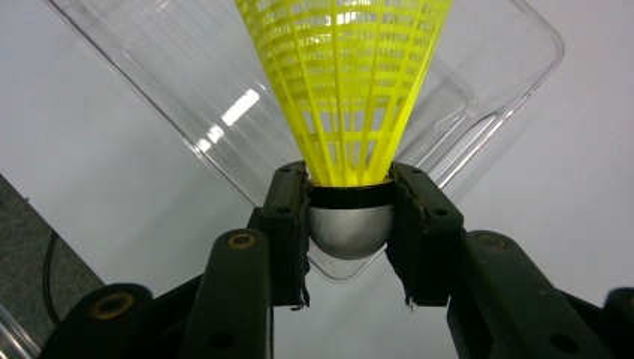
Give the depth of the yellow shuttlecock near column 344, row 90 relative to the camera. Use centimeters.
Approx. 8.3 cm.
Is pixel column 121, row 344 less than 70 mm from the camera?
Yep.
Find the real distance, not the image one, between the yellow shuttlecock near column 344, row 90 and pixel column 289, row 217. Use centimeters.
Approx. 3.5 cm.
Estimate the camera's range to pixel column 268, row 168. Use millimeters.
Approx. 215 mm.
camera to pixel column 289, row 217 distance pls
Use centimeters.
Approx. 7.6 cm.
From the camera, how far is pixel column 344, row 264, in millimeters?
Approx. 212 mm.
